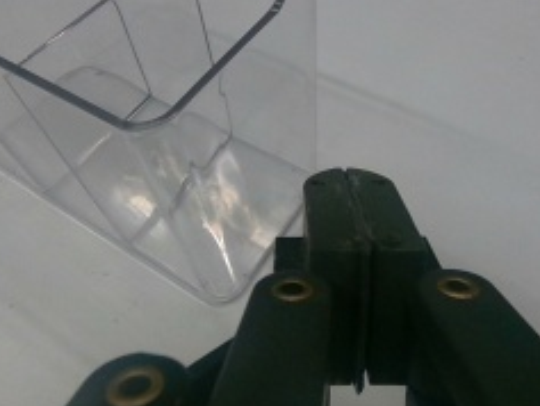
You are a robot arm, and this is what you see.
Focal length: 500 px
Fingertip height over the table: 5.6 cm
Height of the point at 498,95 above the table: 0.0 cm
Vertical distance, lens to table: 15.3 cm
